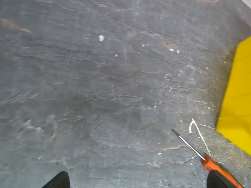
Input: If the hand keeps moving straight where it points, how far until the fingertips are level with the bin located at (243, 102)? Give it in inches.
Output: 6 in
Input: In which lateral direction, left or right, does the bin located at (243, 102) sit relative to the gripper?
Output: right
Input: What is the projected distance from the fingertips to the thin white bent scrap located at (199, 132) along the approach direction? Give it in inches.
Output: 6 in
Input: Left or right: which way must the jaws travel to line up with the thin white bent scrap located at (199, 132)?
Output: right
